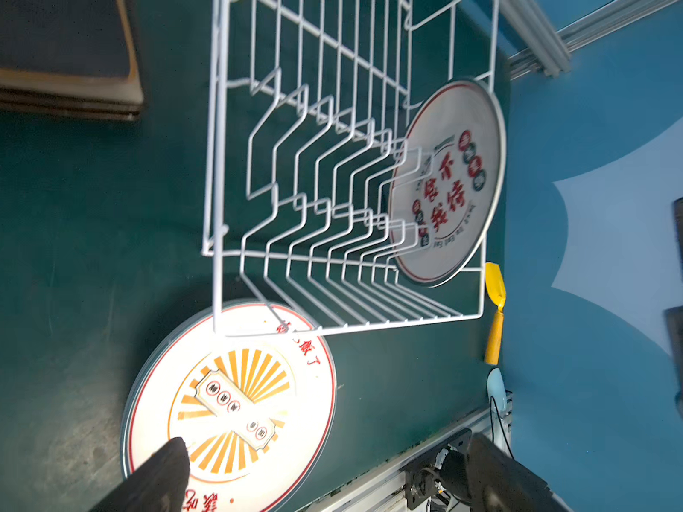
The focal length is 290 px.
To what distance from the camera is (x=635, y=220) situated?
22.46 inches

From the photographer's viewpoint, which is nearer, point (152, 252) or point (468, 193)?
point (152, 252)

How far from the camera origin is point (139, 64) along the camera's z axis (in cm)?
23.2

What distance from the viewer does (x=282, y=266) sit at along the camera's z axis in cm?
31.0

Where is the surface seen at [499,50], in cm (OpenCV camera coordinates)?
(32.8, -40.0, 66.7)

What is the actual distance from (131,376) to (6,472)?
87mm

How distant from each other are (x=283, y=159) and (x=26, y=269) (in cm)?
22.4

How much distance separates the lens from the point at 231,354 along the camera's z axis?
9.97 inches

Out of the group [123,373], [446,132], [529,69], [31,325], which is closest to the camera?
[31,325]

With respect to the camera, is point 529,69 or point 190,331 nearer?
point 190,331

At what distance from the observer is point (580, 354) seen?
2.011 ft

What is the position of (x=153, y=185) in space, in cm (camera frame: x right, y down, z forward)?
(-15.7, -5.3, 23.4)

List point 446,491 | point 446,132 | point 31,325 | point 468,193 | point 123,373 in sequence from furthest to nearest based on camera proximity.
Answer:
point 446,491 → point 446,132 → point 468,193 → point 123,373 → point 31,325

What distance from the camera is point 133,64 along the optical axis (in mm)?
202

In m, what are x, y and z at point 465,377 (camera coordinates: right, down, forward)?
(0.245, 0.229, 0.569)

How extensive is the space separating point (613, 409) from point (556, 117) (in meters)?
0.566

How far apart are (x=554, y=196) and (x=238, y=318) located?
705mm

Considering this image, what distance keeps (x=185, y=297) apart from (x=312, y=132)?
8.42 inches

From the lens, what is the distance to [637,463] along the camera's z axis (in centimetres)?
54.1

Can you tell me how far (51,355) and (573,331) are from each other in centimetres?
82.7

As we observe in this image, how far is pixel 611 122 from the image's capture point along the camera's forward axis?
1.978 ft

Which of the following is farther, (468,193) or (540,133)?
(540,133)

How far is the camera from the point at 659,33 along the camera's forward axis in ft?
1.865
